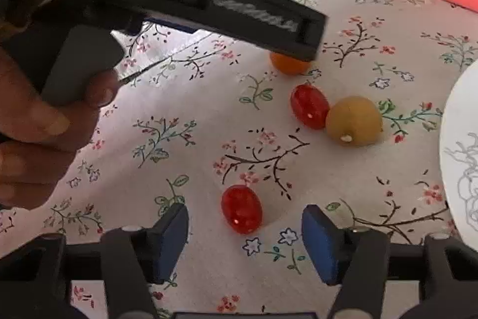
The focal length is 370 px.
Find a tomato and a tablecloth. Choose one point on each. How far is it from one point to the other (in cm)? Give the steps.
Tomato: pixel (309, 105), depth ≈ 20.6 cm
Tablecloth: pixel (199, 149), depth ≈ 22.9 cm
Difference in the image plane ≈ 7.0 cm
Depth difference = 22.9 - 20.6 = 2.3 cm
Straight-line distance = sqrt(difference in the image plane^2 + depth difference^2) = sqrt(7.0^2 + 2.3^2) = 7.4 cm
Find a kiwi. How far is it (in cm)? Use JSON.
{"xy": [353, 120], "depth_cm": 18.6}
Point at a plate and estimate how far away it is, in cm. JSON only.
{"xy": [466, 109], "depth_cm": 17.7}
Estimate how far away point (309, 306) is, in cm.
15.1
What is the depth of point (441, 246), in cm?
7.8
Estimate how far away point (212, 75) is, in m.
0.272
